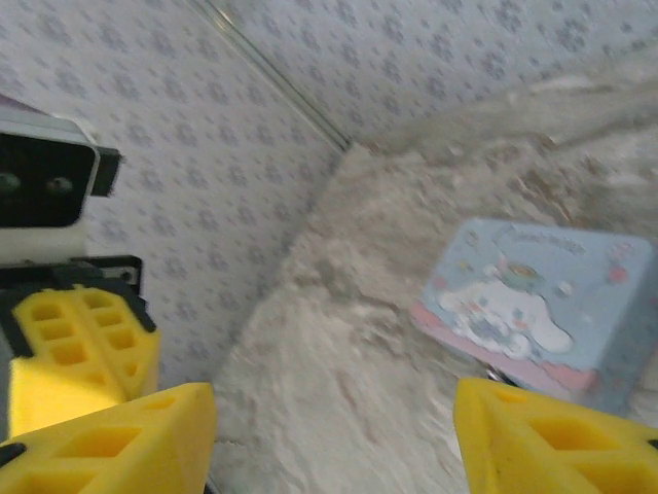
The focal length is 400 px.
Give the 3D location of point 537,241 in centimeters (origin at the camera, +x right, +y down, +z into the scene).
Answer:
(17.8, -0.5, 34.3)

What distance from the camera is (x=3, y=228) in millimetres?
161

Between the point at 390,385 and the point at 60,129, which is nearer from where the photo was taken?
the point at 60,129

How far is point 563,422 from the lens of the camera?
0.234 feet

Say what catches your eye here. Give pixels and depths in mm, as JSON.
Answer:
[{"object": "tin", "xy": [545, 298], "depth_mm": 310}]

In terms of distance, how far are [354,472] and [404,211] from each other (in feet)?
1.235

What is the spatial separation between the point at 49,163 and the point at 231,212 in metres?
0.707

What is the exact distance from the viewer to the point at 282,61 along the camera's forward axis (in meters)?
0.866

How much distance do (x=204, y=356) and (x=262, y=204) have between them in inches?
13.64

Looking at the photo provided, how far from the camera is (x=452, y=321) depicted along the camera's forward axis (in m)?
0.360

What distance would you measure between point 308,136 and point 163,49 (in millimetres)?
350

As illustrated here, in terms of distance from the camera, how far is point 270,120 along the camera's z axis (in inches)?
35.52

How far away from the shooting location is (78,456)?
68 mm

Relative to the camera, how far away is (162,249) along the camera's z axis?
30.53 inches

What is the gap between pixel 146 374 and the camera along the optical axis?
14.6 cm

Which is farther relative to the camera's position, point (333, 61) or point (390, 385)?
point (333, 61)

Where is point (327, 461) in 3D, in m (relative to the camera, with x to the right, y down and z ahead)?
(-0.003, 0.250, 0.466)

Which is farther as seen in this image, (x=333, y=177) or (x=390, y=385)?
(x=333, y=177)
